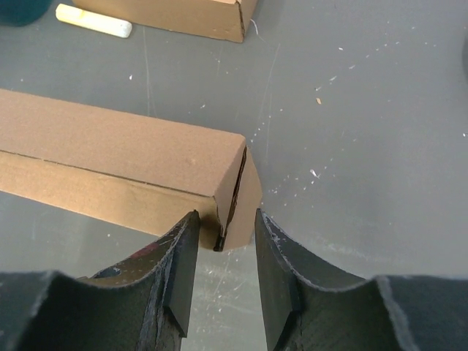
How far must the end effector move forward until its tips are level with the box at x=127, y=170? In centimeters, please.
2.0
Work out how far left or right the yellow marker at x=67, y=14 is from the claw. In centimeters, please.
left: 23.2
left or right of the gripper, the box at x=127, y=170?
left
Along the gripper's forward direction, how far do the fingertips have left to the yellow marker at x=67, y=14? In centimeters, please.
35.9
